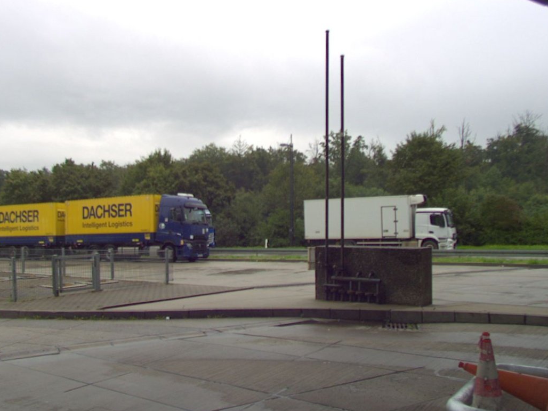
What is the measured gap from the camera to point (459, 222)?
42.6m

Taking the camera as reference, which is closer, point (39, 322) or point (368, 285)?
point (39, 322)

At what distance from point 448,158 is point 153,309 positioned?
3961cm

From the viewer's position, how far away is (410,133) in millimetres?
47656

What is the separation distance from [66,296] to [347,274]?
6237mm

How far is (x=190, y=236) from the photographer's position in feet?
98.8

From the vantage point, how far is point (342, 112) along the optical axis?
417 inches

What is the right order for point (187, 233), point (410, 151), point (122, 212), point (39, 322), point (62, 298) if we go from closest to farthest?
point (39, 322) → point (62, 298) → point (187, 233) → point (122, 212) → point (410, 151)

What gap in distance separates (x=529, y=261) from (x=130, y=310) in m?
21.3

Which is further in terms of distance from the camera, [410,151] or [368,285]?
[410,151]

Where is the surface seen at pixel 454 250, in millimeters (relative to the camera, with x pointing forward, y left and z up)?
(35857, -11492, -2860)

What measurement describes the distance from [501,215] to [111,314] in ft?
130

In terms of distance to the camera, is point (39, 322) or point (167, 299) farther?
point (167, 299)

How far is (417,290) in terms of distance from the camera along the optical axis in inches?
389

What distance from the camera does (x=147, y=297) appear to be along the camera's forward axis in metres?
11.5

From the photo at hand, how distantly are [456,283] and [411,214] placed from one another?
20777 mm

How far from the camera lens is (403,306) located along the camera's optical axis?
982cm

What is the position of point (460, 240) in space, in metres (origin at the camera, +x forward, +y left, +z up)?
(42.56, -14.09, -2.63)

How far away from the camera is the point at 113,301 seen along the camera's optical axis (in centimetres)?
1077

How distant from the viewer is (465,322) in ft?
29.6

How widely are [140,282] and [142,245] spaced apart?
16767 mm

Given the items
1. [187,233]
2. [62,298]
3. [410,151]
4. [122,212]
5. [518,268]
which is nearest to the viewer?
[62,298]

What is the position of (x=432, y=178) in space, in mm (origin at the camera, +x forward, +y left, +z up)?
(43448, -12208, 1977)
